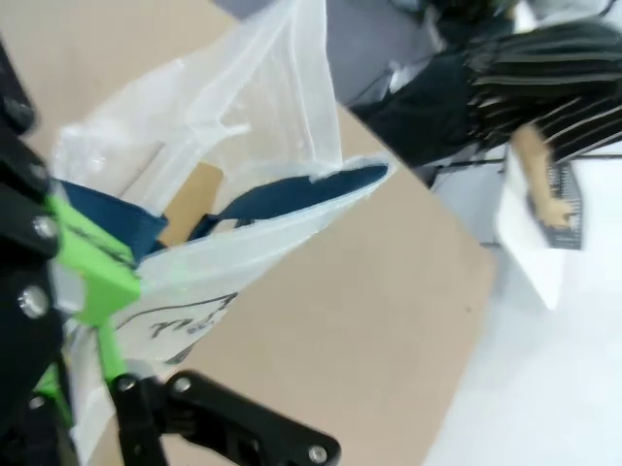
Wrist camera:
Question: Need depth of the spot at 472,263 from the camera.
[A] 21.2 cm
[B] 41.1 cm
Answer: B

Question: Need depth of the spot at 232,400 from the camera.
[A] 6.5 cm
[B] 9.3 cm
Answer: B

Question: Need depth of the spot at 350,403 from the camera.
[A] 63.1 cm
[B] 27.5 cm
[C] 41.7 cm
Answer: C

